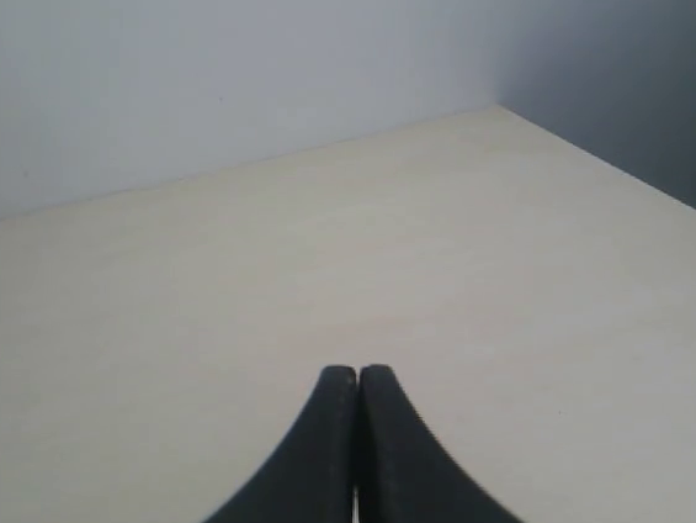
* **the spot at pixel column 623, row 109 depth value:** 805 mm
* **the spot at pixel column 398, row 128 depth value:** 721 mm
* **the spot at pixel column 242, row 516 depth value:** 67 mm
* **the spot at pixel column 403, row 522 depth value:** 66 mm
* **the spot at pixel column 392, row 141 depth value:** 694 mm
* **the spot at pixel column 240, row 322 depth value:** 444 mm
